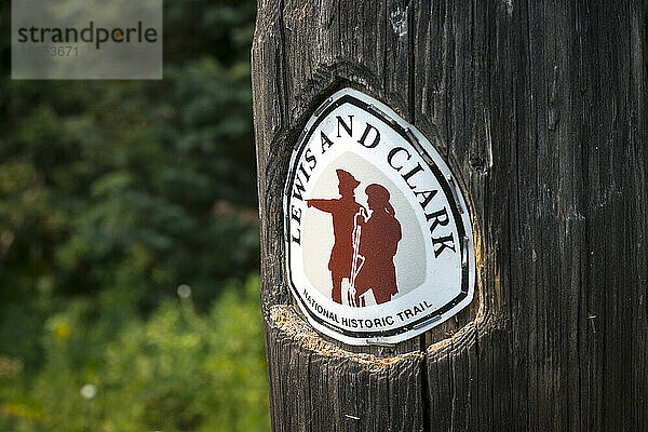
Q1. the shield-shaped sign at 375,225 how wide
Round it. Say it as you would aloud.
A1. seven centimetres

